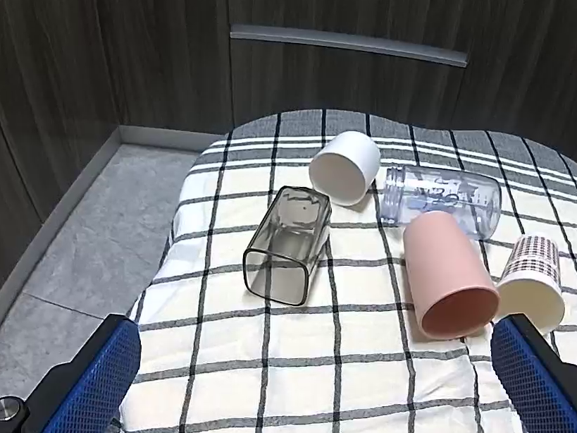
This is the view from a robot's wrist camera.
If this picture were rotated 90 degrees counterclockwise, which of the white cup located at [346, 167] or the pink cup located at [439, 282] would be further left?
=> the white cup
Suppose the image were accidentally flipped horizontally. Would the pink cup located at [439, 282] then show up to the right or left of the white cup located at [346, 167]?
=> left
In the camera image, which one lacks the other on its right side: the white cup located at [346, 167] or the pink cup located at [439, 282]?
=> the pink cup
